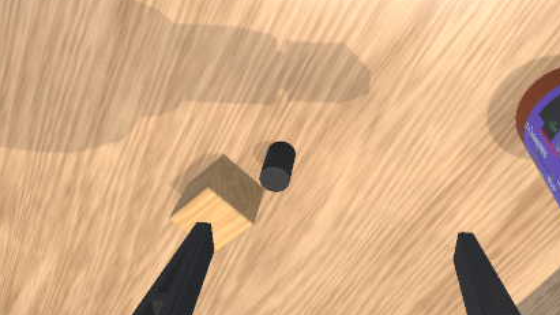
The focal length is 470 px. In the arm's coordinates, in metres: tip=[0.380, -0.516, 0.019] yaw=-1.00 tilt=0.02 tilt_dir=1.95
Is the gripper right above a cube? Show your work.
Cube: pixel (220, 202)
Going straight down, the gripper lands at: (345, 86)
Offset right in the picture ≈ -0.060 m
Offset up in the picture ≈ -0.052 m
Picture right, in the arm's axes = (cos(yaw), sin(yaw)) = (cos(-1.00), sin(-1.00)) = (0.540, -0.841)
Picture up, in the arm's axes = (-sin(yaw), cos(yaw)) = (0.841, 0.540)
Move = offset right * picture right + offset up * picture up = -0.060 * (0.540, -0.841) + (-0.052) * (0.841, 0.540) = (-0.076, 0.022) m
Target = tip + move = (0.380, -0.516) + (-0.076, 0.022) = (0.304, -0.494) m
Distance to move = sqrt((-0.076)^2 + 0.022^2) = 0.079 m
Lined up (within 0.02 m)? 0.079 >= 0.02, so no
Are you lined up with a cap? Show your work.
Cap: pixel (278, 167)
Going straight down, the gripper lands at: (345, 86)
Offset right in the picture ≈ -0.031 m
Offset up in the picture ≈ -0.035 m
Picture right, in the arm's axes = (cos(yaw), sin(yaw)) = (cos(-1.00), sin(-1.00)) = (0.540, -0.841)
Picture up, in the arm's axes = (-sin(yaw), cos(yaw)) = (0.841, 0.540)
Move = offset right * picture right + offset up * picture up = -0.031 * (0.540, -0.841) + (-0.035) * (0.841, 0.540) = (-0.046, 0.007) m
Target = tip + move = (0.380, -0.516) + (-0.046, 0.007) = (0.334, -0.509) m
Distance to move = sqrt((-0.046)^2 + 0.007^2) = 0.047 m
Lined up (within 0.02 m)? 0.047 >= 0.02, so no
